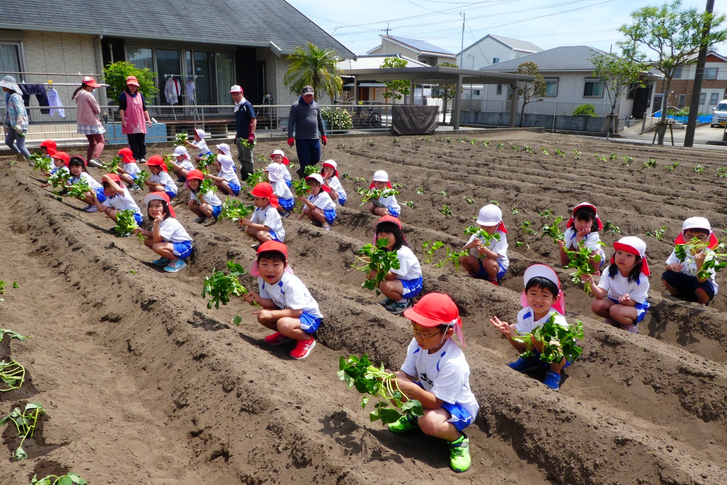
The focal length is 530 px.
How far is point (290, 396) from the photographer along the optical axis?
3842 millimetres

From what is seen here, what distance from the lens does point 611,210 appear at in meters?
9.06

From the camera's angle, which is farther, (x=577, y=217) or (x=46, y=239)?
(x=46, y=239)

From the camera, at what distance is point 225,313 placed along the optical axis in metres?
5.78

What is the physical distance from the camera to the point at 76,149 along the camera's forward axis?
13359 mm

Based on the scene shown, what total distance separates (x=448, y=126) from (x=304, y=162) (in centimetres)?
1854

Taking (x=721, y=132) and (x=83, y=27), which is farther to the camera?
(x=721, y=132)

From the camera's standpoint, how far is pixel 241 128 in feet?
38.1

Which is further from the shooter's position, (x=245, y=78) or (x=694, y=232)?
(x=245, y=78)

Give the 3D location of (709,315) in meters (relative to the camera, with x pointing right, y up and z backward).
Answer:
(3.41, -0.72, -5.23)

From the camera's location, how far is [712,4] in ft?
73.0

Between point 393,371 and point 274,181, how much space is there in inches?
216

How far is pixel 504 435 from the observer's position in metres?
3.84

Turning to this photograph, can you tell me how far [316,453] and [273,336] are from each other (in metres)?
1.92

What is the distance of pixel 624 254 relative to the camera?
4.95 meters

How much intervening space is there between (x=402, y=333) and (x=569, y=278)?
266 cm

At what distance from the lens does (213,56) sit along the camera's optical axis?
69.7 ft

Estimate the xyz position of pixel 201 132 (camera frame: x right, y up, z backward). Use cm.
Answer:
(-394, 268, -1295)

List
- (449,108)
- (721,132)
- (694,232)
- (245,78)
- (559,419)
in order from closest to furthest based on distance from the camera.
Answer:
(559,419) < (694,232) < (245,78) < (721,132) < (449,108)

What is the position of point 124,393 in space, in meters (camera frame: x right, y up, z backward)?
(-1.89, -1.19, -4.21)

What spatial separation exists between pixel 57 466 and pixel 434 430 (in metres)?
2.19

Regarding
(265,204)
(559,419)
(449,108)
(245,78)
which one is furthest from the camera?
(449,108)

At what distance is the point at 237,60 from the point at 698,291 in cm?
2008
